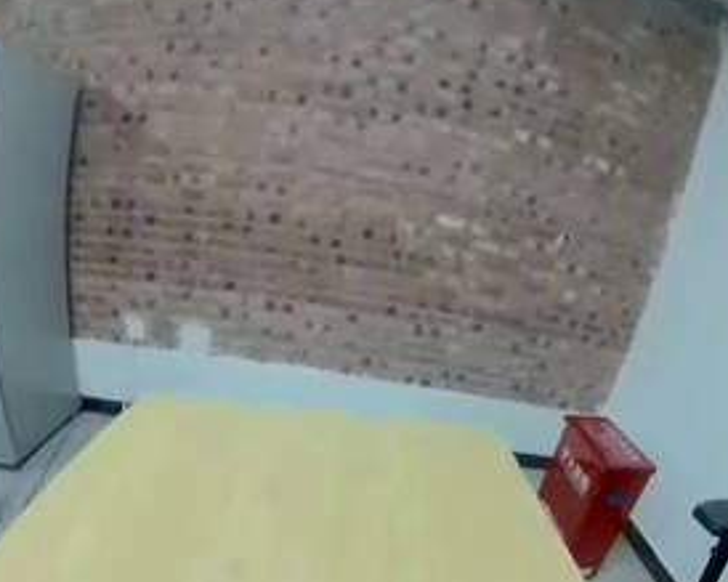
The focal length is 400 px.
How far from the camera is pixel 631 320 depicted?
162.8 centimetres

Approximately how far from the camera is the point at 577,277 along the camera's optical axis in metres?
1.62

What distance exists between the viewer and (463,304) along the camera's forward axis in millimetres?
1680

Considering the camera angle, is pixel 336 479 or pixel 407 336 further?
pixel 407 336

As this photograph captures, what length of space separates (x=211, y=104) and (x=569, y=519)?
1.99 m

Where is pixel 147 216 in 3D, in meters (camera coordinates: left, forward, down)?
(0.876, 1.696, -0.330)

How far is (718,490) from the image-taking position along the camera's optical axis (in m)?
0.88

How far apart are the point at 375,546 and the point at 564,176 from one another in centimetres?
163.1

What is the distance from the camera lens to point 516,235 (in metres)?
1.61

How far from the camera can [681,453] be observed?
1.12m

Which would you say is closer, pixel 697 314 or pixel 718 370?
pixel 718 370

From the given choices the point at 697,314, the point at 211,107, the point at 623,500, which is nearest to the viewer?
the point at 623,500

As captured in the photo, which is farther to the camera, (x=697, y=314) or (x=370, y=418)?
(x=697, y=314)

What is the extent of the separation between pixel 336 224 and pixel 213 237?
0.49 meters

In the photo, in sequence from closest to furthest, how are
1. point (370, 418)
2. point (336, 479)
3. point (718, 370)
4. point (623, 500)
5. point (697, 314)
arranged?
1. point (336, 479)
2. point (370, 418)
3. point (623, 500)
4. point (718, 370)
5. point (697, 314)

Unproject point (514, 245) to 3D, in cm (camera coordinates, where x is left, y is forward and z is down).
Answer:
(-60.1, 162.3, -20.8)

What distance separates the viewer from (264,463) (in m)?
0.46

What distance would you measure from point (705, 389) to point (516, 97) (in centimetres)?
134.4

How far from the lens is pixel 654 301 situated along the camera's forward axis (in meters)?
1.55

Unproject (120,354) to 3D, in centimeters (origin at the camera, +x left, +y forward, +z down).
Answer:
(111.6, 181.0, 22.7)

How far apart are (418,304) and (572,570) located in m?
1.42

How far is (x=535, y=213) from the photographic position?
159.3cm
